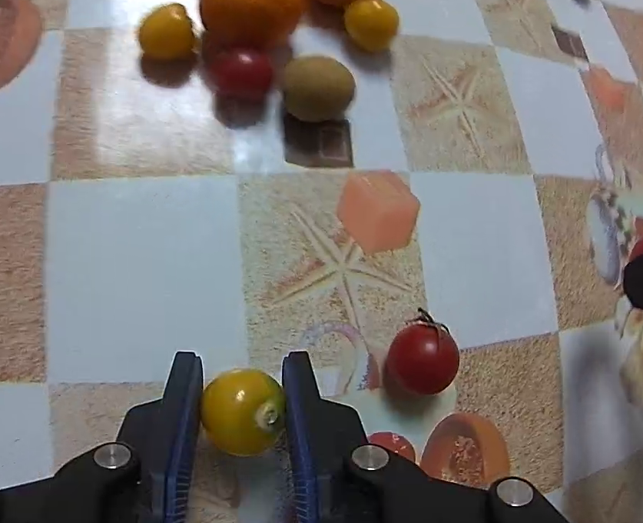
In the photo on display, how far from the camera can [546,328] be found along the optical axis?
0.579ft

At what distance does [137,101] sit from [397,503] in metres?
0.146

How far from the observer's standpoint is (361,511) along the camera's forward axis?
0.072m

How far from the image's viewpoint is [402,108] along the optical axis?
178 mm

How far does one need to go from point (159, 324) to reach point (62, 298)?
3.2 cm

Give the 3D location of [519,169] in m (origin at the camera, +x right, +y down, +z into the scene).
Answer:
(0.086, -0.038, 0.189)

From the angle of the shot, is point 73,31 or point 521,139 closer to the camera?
point 73,31

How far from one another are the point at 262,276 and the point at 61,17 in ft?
0.428

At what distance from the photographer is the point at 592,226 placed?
0.195 meters

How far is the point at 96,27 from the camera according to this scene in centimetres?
15.2

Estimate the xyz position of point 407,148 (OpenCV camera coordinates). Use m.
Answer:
(0.033, -0.042, 0.175)

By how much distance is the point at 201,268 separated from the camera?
145 mm

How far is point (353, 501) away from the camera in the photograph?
0.074 m

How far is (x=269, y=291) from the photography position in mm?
150

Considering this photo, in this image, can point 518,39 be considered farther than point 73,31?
Yes

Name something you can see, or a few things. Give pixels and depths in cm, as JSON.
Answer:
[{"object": "tabletop", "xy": [147, 251], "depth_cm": 14.1}, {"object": "yellow tomato", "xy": [243, 410], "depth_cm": 10.8}]

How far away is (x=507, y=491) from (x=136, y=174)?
0.451 ft

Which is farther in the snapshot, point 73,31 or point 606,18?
point 606,18
